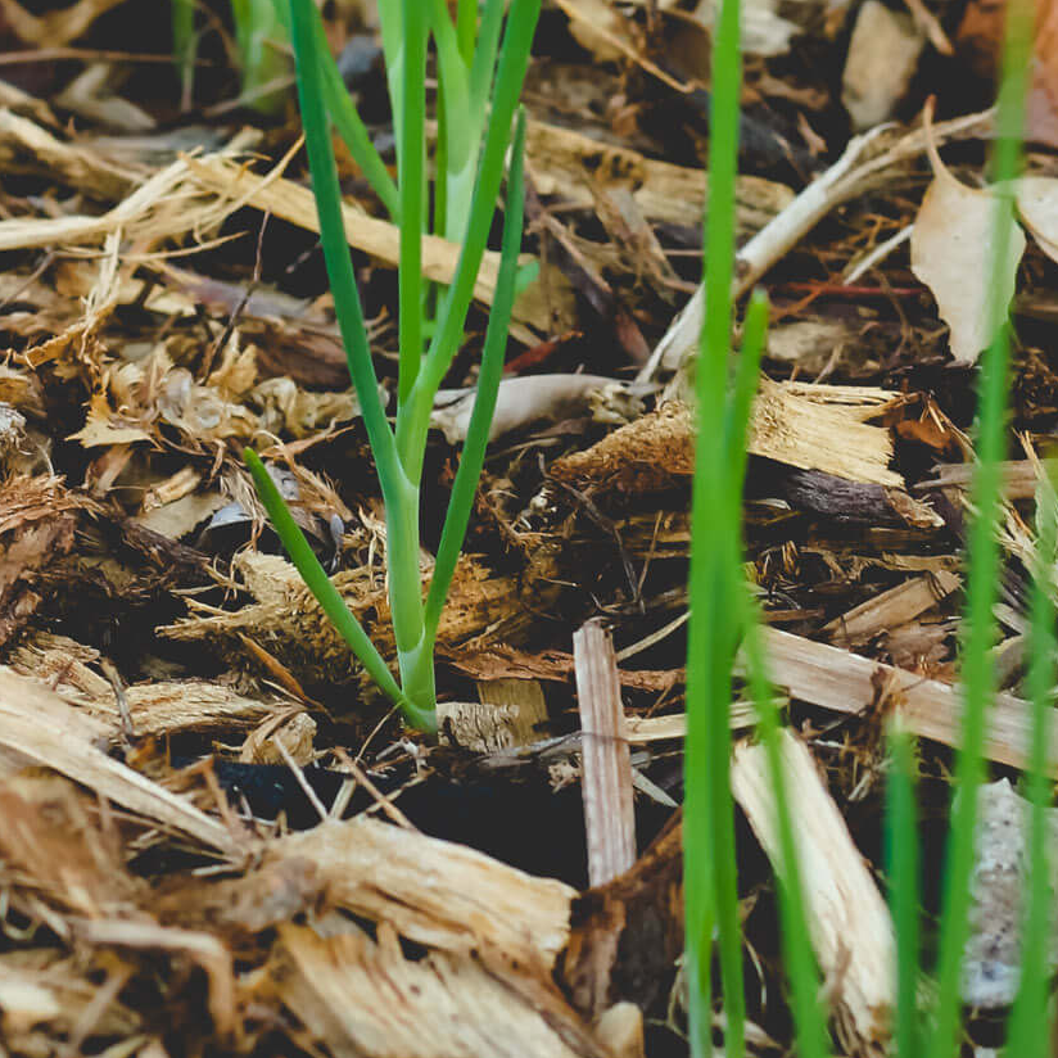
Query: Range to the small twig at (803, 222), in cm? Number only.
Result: 47.9
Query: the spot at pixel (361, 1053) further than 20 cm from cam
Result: Yes
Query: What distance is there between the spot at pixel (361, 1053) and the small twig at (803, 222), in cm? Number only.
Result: 13.5
